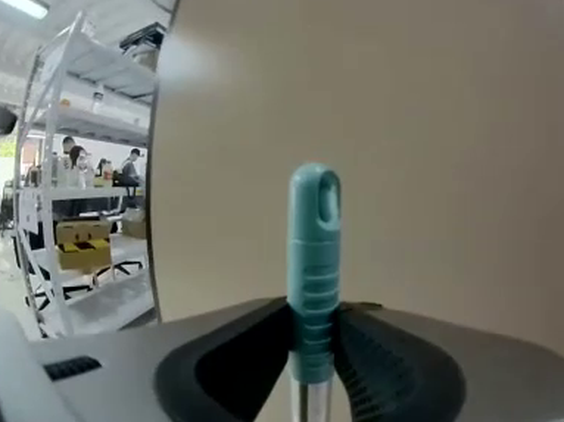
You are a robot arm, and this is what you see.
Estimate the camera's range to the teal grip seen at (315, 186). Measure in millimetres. 92 mm
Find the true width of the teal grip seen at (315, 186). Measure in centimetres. 2.3 cm
